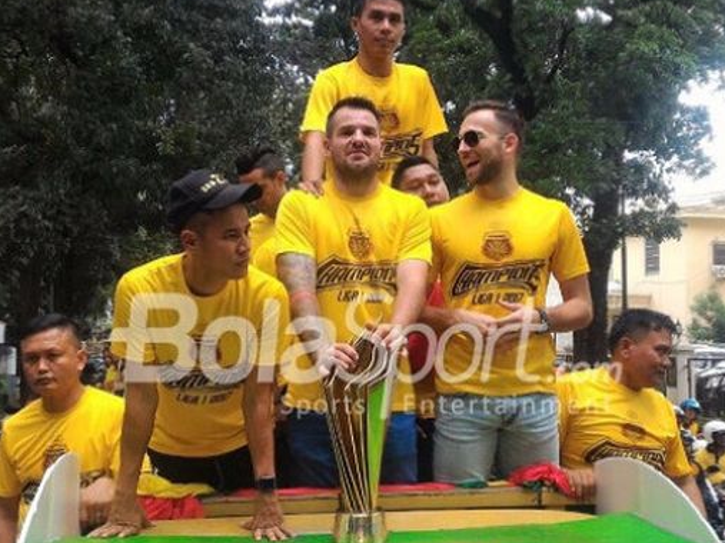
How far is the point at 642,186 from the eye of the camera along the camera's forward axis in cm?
1387

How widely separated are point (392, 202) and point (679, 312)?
4062cm

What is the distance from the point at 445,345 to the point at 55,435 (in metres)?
1.62

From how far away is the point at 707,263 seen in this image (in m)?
42.4

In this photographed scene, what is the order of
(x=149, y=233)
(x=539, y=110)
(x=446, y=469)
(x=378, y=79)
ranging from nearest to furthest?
(x=446, y=469) → (x=378, y=79) → (x=539, y=110) → (x=149, y=233)

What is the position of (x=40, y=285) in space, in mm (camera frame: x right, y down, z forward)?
(-3950, 169, 13629)

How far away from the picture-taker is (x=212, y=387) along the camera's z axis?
13.2 ft

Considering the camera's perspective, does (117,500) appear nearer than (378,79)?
Yes

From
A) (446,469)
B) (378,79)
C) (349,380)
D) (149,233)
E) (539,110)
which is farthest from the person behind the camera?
(149,233)

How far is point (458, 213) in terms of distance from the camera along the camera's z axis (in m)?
4.60

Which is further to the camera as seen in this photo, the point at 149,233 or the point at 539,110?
the point at 149,233

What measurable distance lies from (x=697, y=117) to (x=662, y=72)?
301cm

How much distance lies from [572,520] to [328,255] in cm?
141

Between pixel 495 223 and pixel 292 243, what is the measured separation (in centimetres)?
86

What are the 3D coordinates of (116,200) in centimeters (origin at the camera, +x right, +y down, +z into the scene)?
(-289, -83, 1301)

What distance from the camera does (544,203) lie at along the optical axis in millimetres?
4582

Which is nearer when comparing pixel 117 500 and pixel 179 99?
pixel 117 500

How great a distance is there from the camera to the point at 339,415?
351 cm

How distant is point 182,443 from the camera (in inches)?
164

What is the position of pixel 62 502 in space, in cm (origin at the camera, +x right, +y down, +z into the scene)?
(-96, 74, 355)

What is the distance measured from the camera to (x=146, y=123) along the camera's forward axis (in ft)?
42.1

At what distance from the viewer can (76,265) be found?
13.6 metres

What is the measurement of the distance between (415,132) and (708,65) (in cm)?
754
